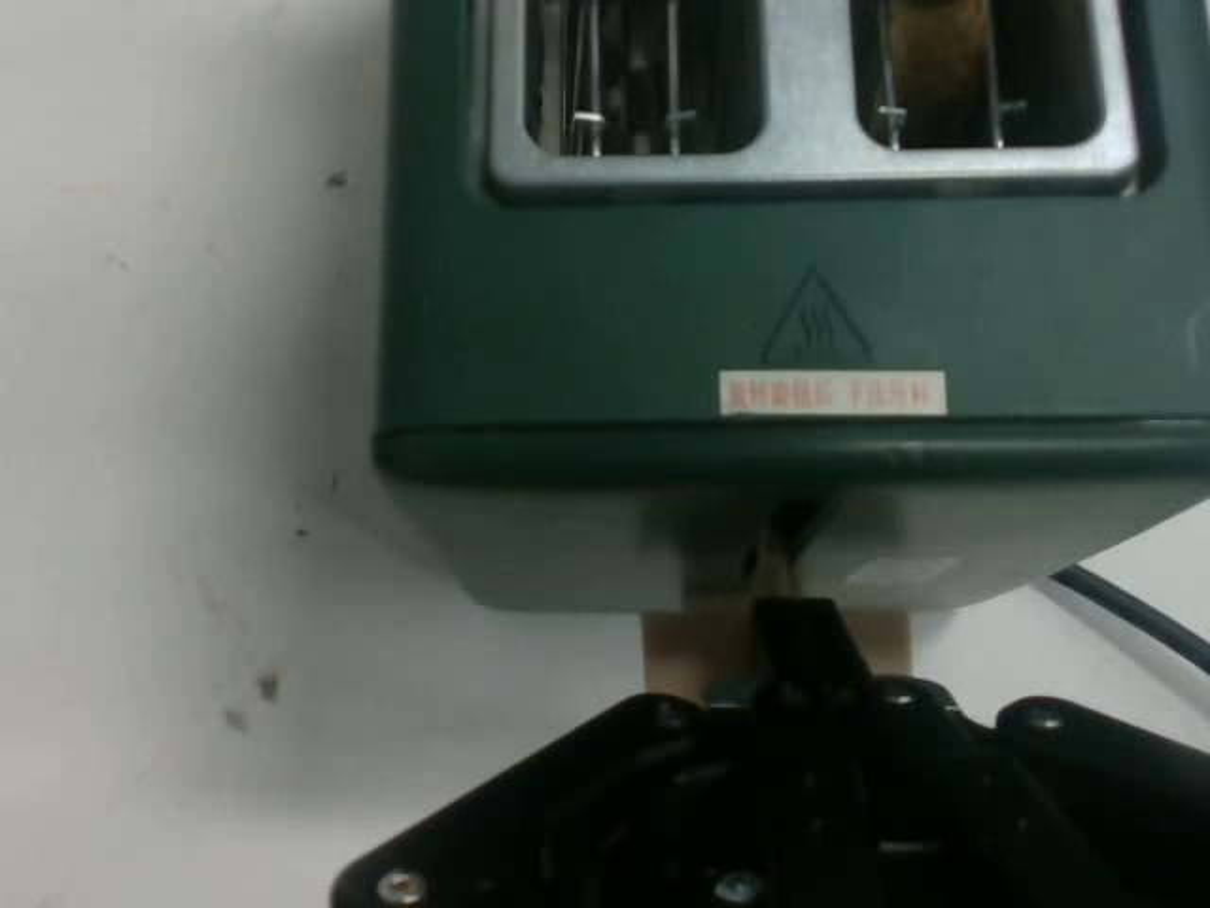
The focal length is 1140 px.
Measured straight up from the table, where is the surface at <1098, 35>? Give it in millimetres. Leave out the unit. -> 162
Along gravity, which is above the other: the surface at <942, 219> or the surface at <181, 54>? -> surface at <942, 219>
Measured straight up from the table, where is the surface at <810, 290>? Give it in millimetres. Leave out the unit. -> 164
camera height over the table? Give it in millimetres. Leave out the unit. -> 314
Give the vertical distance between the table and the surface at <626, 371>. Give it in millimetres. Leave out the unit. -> 163
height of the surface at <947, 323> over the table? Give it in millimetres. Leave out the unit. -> 164
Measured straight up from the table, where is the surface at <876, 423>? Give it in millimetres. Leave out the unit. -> 163
